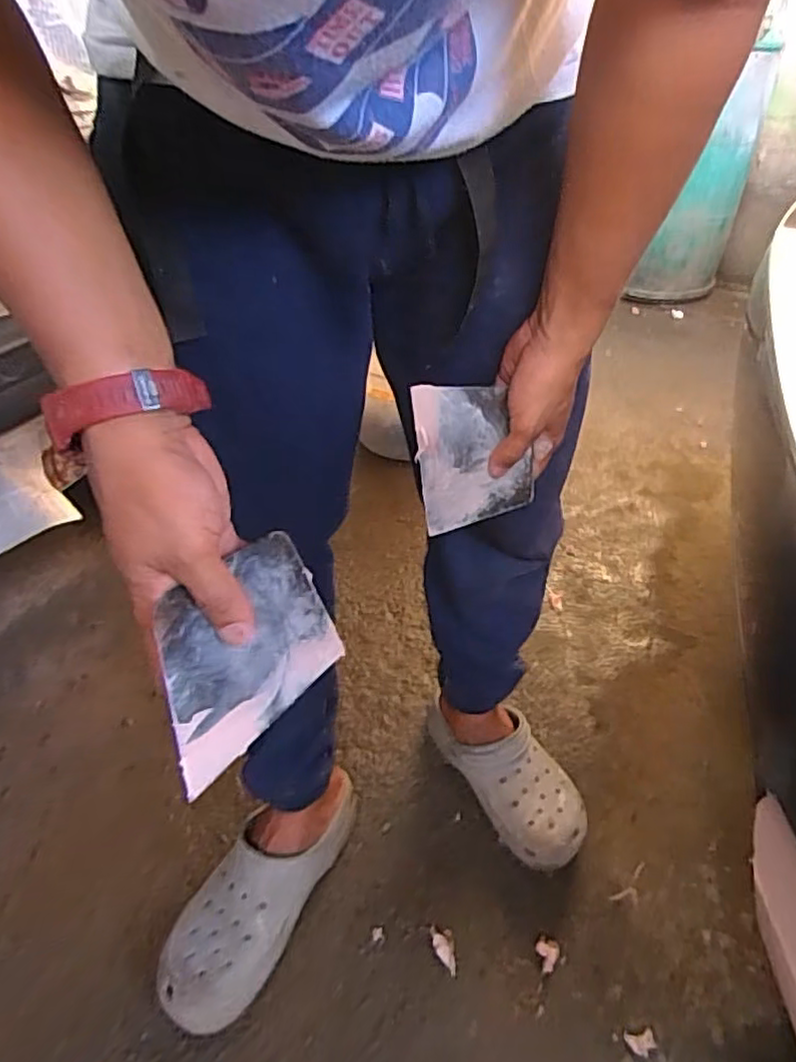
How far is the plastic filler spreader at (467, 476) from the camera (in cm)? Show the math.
Edges: (435, 386), (435, 537)
Real size ≈ 13.2 cm
Apparent size = 537 - 386 = 151 px
Focal length ≈ 650 px
Depth = focal length * real size / apparent size = 650 * 13.2 / 151 = 56.8 cm
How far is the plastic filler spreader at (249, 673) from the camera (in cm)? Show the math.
Edges: (285, 535), (190, 802)
Real size ≈ 16.6 cm
Apparent size = sqrt((285 - 190)^2 + (802 - 535)^2) = 283 px
Depth = focal length * real size / apparent size = 650 * 16.6 / 283 = 38.1 cm
